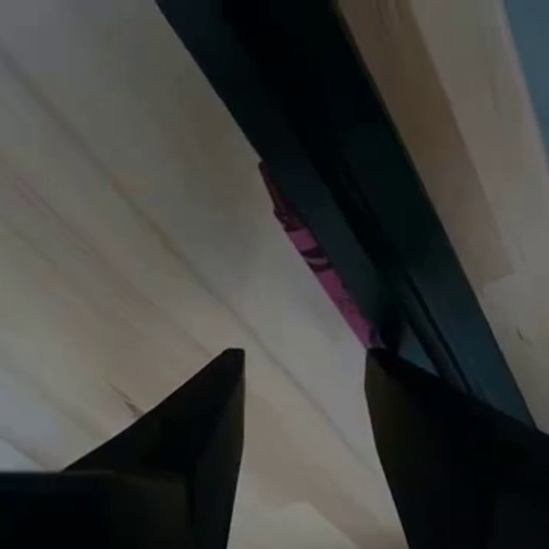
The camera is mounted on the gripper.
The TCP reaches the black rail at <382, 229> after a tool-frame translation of 13 millimeters to the right, 30 millimeters up and 2 millimeters back.
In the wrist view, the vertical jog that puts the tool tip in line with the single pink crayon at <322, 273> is 16 millimeters up.
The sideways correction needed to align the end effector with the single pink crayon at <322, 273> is 3 millimeters to the right.
